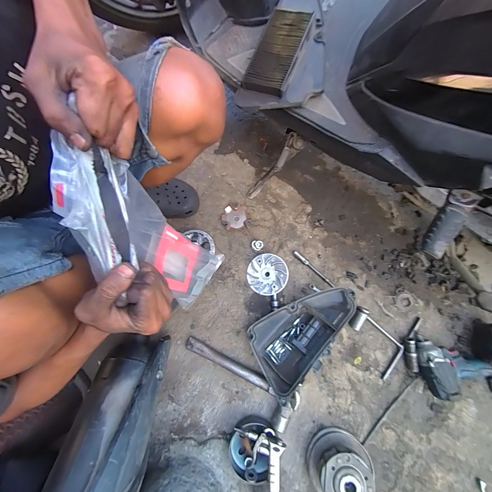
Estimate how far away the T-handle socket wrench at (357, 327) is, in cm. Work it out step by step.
Opposite edges: (357, 306), (394, 368)
True size across the line of sight ≈ 18.5 cm
Size in pixels = sqrt((394 - 357)^2 + (368 - 306)^2) = 72 px
Focal length ≈ 220 px
Distance from the camera = focal length * true size / size in pixels = 220 * 18.5 / 72 = 56.5 cm
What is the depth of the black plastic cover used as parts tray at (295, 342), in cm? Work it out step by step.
Opposite edges: (353, 292), (274, 394)
True size across the line of sight ≈ 31.4 cm
Size in pixels = sqrt((353 - 274)^2 + (394 - 292)^2) = 129 px
Distance from the camera = focal length * true size / size in pixels = 220 * 31.4 / 129 = 53.6 cm
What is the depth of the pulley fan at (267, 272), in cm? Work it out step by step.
Opposite edges: (267, 253), (267, 296)
True size across the line of sight ≈ 11.8 cm
Size in pixels = 296 - 253 = 43 px
Distance from the camera = focal length * true size / size in pixels = 220 * 11.8 / 43 = 60.4 cm
